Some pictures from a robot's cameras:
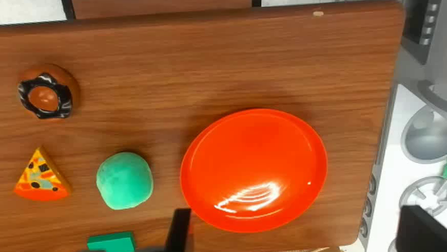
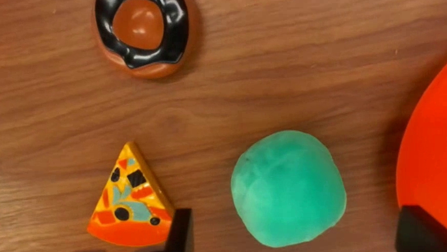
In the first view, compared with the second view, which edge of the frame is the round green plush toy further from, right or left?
Right.
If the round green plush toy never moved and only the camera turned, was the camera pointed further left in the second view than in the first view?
Yes.
